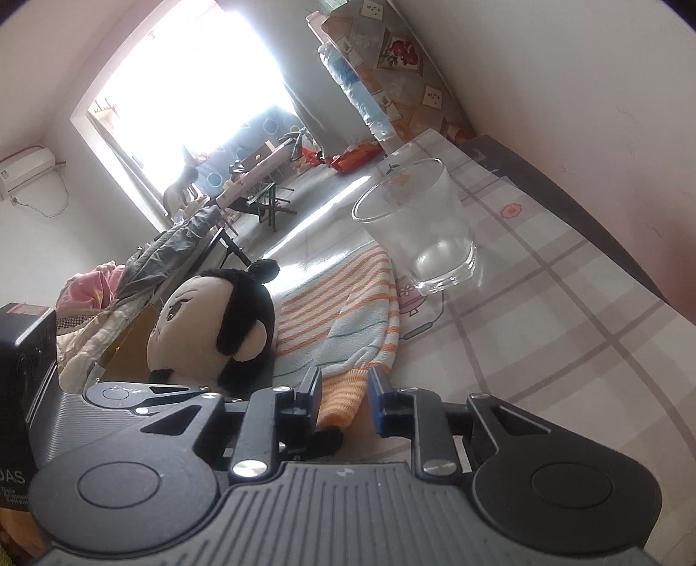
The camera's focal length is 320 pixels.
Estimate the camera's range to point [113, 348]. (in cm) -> 50.2cm.
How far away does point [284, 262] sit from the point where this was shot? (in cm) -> 46.7cm.
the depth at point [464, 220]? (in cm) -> 21.6cm.
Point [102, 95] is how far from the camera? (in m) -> 2.410m.
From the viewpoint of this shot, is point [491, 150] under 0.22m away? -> No.
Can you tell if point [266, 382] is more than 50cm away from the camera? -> No.
